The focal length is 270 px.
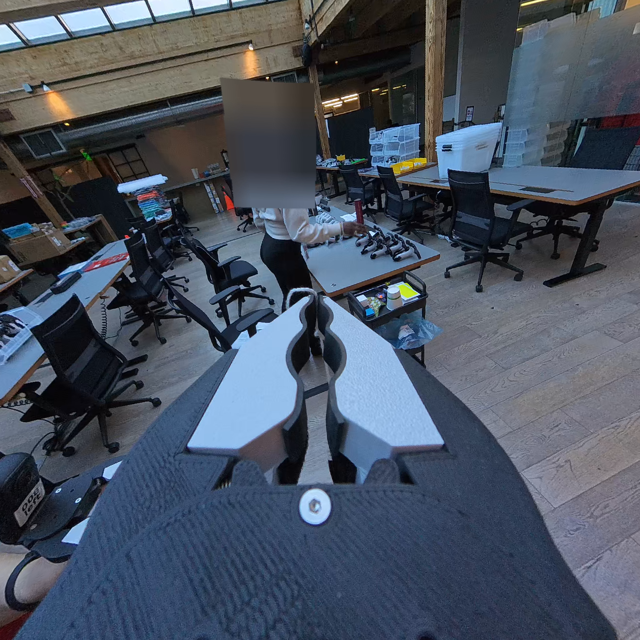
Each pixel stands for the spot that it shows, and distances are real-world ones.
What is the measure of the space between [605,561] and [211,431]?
66.49 inches

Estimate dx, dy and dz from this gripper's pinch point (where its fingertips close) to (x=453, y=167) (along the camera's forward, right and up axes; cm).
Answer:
(287.0, 150.8, 170.4)

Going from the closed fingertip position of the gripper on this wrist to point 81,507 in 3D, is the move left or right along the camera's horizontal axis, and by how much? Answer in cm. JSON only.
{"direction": "left", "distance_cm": 28.5}

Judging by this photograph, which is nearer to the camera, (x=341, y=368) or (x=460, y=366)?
(x=341, y=368)

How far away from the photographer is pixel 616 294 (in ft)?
6.886

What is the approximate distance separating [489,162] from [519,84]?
2.064 meters

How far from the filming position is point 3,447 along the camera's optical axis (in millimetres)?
2184

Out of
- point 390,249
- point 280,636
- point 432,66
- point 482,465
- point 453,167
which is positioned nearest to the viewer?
point 280,636

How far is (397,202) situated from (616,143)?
6.267 ft

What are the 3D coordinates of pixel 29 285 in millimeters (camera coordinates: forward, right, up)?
(4745, -5128, 610)

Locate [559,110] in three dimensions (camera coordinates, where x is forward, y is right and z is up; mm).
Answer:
(3576, 3190, 2795)

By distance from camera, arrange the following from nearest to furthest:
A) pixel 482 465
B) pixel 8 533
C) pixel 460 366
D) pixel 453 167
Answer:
pixel 482 465
pixel 8 533
pixel 460 366
pixel 453 167

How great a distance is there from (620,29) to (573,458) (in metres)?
4.486

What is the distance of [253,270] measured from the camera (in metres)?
2.867

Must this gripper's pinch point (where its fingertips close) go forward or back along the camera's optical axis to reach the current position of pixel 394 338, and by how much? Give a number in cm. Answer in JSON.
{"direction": "forward", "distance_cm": 141.1}

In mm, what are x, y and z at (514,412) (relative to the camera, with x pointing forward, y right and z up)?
(1525, 1104, -527)

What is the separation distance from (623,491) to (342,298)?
2.231 meters

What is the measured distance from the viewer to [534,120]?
12.818 ft

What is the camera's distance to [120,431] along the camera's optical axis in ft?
6.784

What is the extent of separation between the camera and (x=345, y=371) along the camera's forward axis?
86 mm

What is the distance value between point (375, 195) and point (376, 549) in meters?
5.021

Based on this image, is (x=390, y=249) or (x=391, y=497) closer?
(x=391, y=497)

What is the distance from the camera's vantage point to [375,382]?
82 millimetres

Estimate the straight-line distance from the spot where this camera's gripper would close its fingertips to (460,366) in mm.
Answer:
2001

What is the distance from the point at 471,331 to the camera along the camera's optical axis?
82.94 inches

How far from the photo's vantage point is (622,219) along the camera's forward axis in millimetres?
3020
